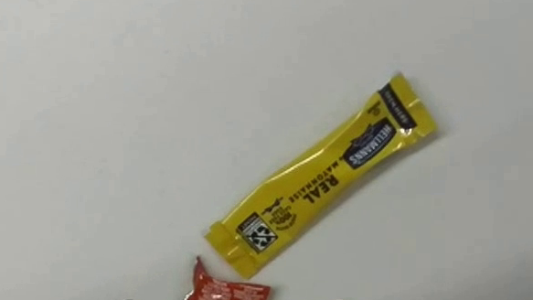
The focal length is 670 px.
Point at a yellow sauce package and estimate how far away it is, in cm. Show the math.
Location: (275, 212)
Edge pixels: (223, 257), (419, 99)
Apparent span = √((419 - 223)² + (257 - 99)²) = 252 px
Physical span ≈ 10.7 cm
Distance = focal length · physical span / apparent span = 670 · 10.7 / 252 = 28.4 cm
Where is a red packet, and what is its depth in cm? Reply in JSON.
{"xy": [227, 299], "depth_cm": 29.4}
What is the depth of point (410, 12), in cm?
27.5
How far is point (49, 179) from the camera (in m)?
0.281
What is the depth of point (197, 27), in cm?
26.8
